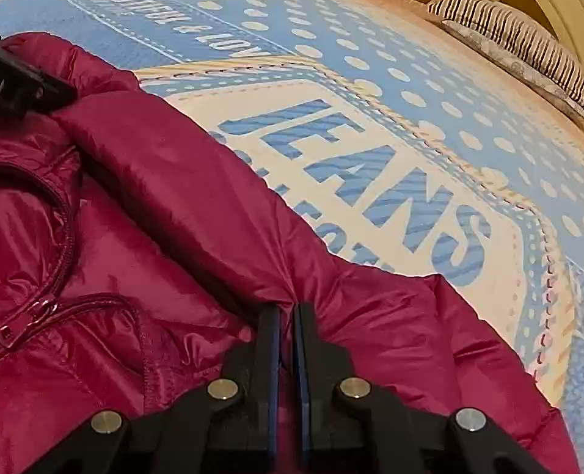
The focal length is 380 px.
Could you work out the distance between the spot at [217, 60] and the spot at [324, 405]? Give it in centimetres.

28.4 centimetres

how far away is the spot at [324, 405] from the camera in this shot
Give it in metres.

0.075 metres

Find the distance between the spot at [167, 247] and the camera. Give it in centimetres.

13.4 centimetres

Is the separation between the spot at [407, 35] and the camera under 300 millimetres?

no

